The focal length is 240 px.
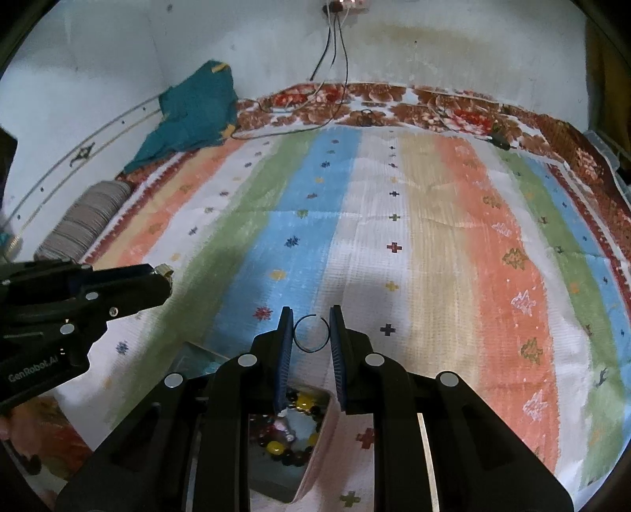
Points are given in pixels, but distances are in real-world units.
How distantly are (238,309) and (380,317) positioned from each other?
166 millimetres

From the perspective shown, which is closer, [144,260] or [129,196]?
[144,260]

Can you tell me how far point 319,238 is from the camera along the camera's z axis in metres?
0.338

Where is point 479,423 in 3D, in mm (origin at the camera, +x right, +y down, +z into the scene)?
(48, 49, 46)

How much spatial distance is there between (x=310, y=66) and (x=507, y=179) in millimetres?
828

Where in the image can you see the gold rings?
(164, 271)

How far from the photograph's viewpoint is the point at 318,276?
29.8 cm

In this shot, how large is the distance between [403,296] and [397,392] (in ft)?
0.690

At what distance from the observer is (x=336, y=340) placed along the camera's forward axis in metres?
0.099

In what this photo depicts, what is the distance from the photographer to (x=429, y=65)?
620mm

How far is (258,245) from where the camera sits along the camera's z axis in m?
0.350

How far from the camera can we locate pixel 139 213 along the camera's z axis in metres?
0.489

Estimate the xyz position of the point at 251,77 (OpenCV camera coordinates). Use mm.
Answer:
(-280, -796, 831)

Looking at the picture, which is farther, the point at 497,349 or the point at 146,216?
the point at 146,216

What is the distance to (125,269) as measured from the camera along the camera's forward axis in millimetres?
110

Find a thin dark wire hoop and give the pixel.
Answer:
(312, 333)

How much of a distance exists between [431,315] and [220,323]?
24.1 cm

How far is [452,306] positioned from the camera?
9.42 inches

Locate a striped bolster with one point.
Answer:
(83, 225)
